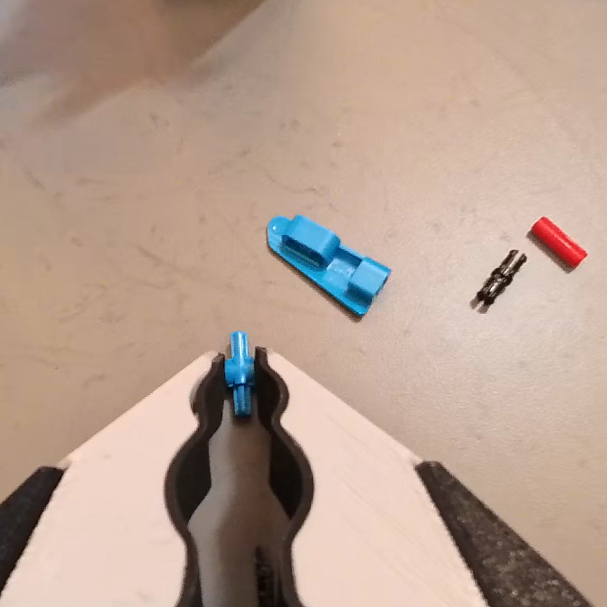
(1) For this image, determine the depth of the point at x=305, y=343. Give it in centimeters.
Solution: 15.7
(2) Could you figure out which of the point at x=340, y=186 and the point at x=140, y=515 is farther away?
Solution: point at x=340, y=186
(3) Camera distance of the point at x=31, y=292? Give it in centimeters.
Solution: 16.4
